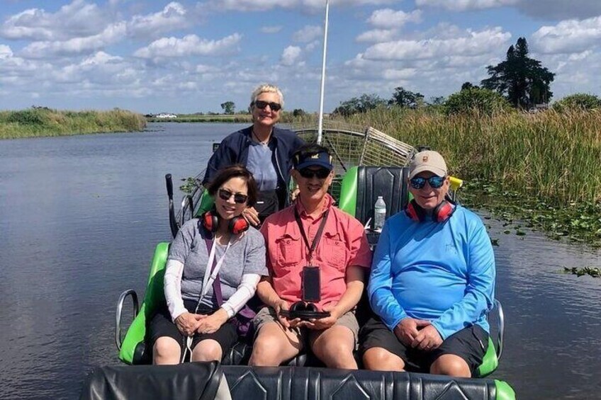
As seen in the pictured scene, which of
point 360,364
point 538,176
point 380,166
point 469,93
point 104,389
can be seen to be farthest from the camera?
point 469,93

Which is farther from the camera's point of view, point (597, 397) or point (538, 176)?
point (538, 176)

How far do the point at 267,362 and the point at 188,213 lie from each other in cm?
545

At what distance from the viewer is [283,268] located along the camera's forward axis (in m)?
4.22

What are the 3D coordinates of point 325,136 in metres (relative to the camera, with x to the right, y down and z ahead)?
(0.43, -1.08, 11.38)

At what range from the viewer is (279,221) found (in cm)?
434

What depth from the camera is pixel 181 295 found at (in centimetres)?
419

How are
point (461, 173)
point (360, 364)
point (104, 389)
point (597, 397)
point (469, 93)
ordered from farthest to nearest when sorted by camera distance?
point (469, 93), point (461, 173), point (597, 397), point (360, 364), point (104, 389)

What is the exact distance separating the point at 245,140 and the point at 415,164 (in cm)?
184

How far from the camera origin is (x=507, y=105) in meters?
24.5

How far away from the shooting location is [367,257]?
427 centimetres

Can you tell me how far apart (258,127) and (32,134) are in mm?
54550

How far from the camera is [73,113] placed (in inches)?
2584

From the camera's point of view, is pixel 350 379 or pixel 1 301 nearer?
pixel 350 379

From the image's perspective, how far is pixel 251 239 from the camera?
4.25 metres

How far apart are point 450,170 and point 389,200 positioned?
1098 cm

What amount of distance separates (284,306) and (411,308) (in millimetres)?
760

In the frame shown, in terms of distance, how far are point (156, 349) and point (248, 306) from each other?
72 centimetres

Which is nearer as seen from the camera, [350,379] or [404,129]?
[350,379]

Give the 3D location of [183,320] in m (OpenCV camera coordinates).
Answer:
(-0.69, 0.71, 3.93)

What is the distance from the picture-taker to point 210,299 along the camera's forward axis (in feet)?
13.7

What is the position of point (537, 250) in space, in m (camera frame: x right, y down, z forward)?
(3.40, 0.73, 9.53)

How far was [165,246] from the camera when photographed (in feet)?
15.3
